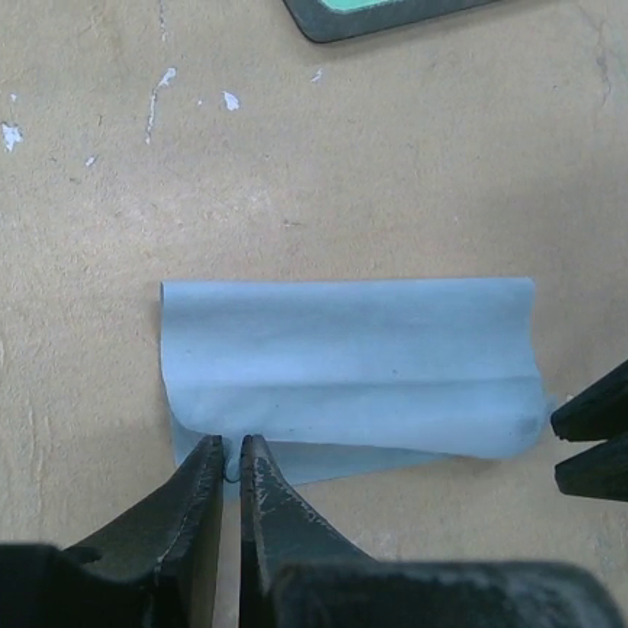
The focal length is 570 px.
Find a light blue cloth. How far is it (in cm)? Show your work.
Position in the image: (361, 376)
Endpoints: (353, 281), (355, 471)
Apparent size = √((355 - 353)² + (471 - 281)²) = 190 px
Actual size ≈ 6.1 cm
Distance from the camera = focal length × actual size / apparent size = 570 × 6.1 / 190 = 18.3 cm
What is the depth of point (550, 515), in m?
0.196
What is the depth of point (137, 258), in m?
0.168
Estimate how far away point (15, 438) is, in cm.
14.7
